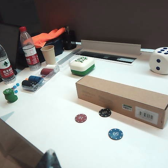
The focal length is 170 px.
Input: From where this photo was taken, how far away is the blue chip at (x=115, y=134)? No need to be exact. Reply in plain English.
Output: By my estimate, the blue chip at (x=115, y=134) is 46 centimetres from the camera.
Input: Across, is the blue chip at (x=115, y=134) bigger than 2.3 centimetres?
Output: yes
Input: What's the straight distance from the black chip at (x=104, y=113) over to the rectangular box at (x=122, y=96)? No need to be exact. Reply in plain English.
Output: The direct distance between the black chip at (x=104, y=113) and the rectangular box at (x=122, y=96) works out to 8 centimetres.
